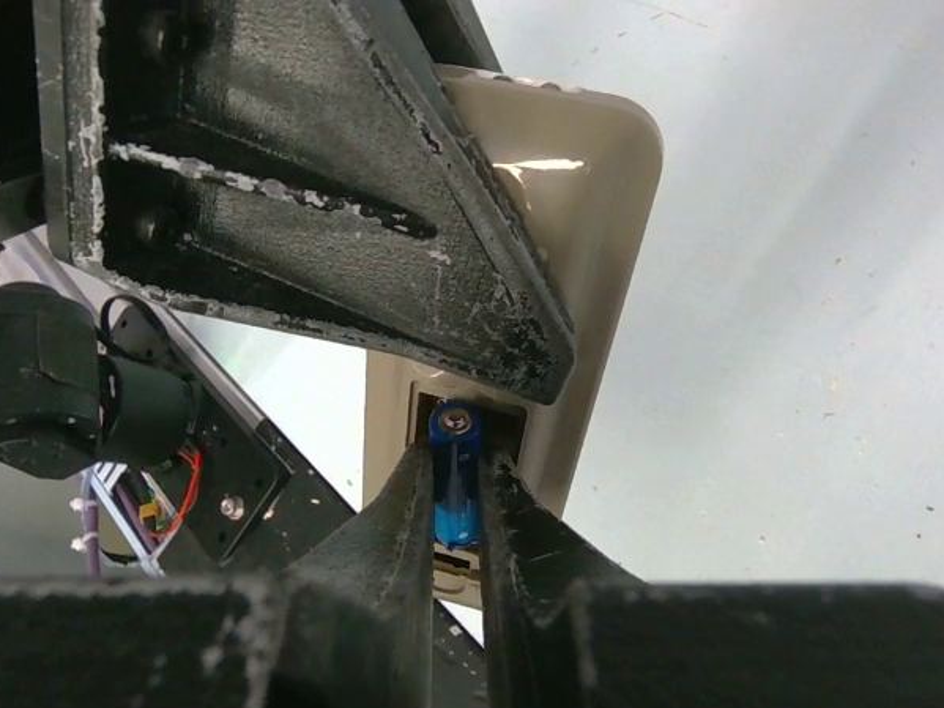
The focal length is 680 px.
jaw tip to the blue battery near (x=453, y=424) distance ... 0.02 metres
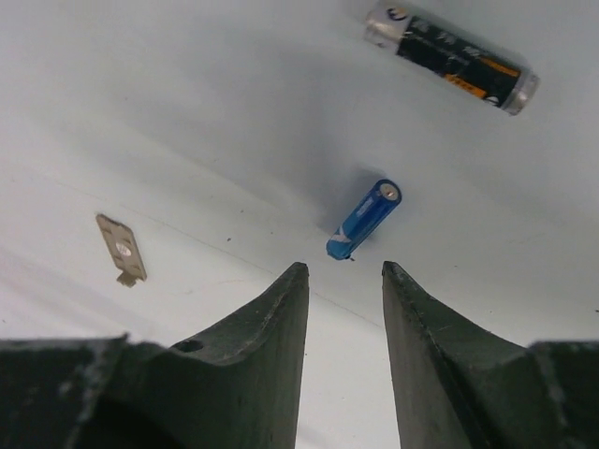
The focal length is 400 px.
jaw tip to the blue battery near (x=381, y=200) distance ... 0.03 metres
